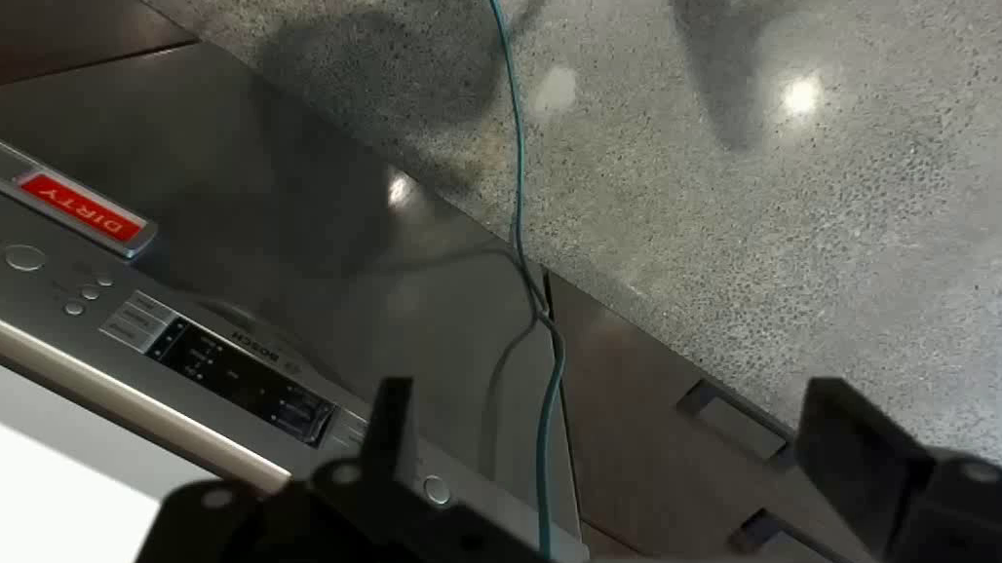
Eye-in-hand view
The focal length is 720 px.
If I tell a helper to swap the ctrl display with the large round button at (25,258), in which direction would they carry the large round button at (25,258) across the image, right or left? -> Right.
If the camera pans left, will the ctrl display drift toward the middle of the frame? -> Yes.
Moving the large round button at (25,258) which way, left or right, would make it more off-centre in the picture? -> Left.
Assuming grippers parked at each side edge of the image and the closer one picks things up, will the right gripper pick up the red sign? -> No.
